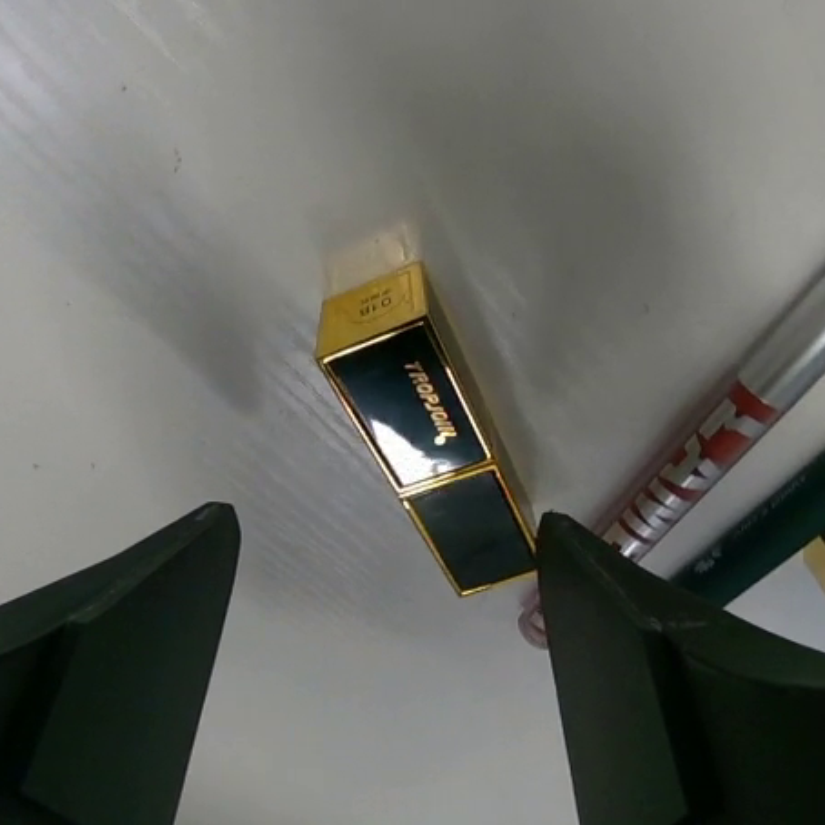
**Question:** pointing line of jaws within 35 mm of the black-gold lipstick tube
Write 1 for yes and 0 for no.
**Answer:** 1

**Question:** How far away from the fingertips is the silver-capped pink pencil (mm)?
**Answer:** My estimate: 79 mm.

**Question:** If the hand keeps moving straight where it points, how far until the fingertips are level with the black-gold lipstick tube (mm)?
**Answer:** 8 mm ahead.

